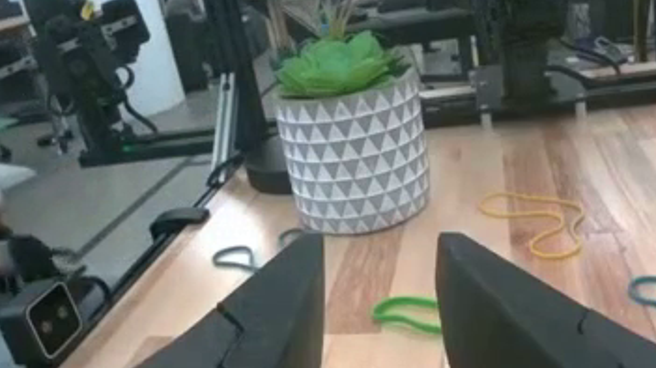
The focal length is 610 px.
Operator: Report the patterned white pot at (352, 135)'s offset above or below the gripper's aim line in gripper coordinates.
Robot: The up/down move of the end effector in its own frame that lines it up with the patterned white pot at (352, 135) is 11.0 cm down.
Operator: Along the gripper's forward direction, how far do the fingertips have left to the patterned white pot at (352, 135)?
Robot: The patterned white pot at (352, 135) is 38.2 cm ahead.
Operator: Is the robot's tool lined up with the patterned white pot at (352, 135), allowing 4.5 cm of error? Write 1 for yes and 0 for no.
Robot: 0
